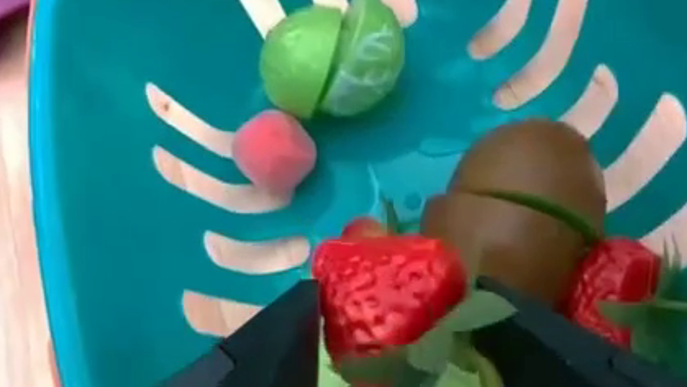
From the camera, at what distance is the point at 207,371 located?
0.066 meters

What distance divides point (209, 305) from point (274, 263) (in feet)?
0.151

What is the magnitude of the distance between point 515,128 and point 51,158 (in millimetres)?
129

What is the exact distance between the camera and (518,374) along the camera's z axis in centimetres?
8.1

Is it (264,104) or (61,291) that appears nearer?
(61,291)

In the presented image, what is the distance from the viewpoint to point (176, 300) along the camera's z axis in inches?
5.96

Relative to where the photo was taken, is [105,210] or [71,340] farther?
[105,210]

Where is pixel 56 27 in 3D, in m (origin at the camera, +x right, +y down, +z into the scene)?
(-0.080, -0.047, 0.149)

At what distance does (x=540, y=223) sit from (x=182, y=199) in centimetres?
11.5

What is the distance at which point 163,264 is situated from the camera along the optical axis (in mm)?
154

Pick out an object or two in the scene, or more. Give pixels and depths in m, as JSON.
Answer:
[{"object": "strawberry", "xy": [617, 287], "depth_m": 0.143}, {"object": "brown kiwi", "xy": [514, 207], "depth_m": 0.145}]

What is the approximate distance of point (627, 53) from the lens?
0.499 ft

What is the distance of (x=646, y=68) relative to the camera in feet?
0.476

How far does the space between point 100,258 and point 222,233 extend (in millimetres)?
66

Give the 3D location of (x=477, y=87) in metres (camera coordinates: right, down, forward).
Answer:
(0.054, -0.042, 0.214)

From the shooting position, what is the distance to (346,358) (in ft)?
0.325

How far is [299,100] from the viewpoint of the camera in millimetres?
202

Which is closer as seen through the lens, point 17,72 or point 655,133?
point 655,133
